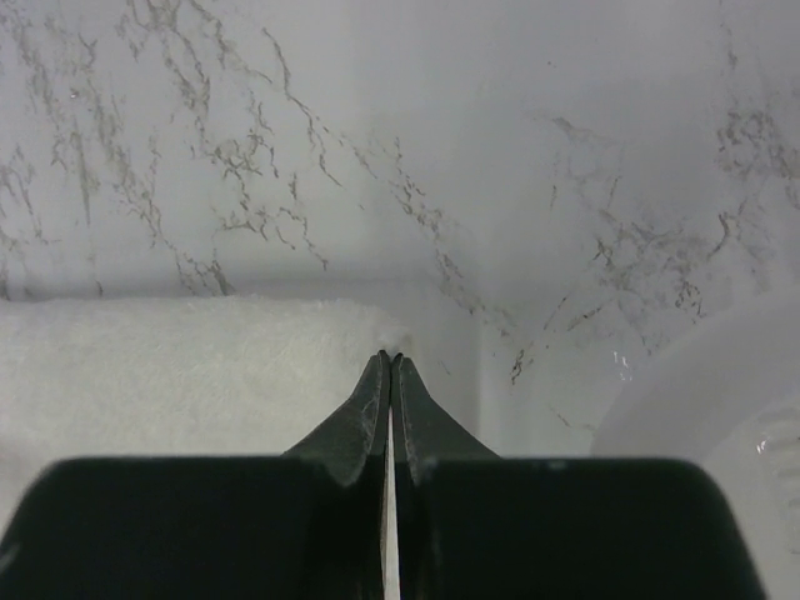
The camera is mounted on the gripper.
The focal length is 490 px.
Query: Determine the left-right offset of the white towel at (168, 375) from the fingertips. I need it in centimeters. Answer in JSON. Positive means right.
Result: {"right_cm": -11.4}
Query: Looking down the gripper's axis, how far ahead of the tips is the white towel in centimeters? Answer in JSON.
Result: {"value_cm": 5.1}
